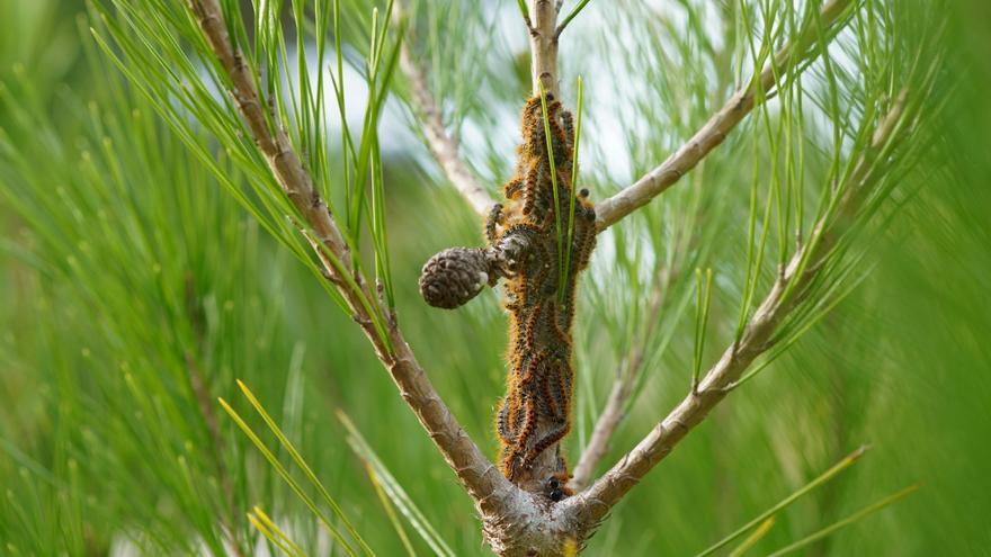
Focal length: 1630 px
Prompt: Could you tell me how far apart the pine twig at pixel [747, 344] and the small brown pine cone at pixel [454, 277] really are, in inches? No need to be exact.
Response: 4 inches

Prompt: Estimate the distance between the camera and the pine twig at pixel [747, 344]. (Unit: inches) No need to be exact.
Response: 20 inches

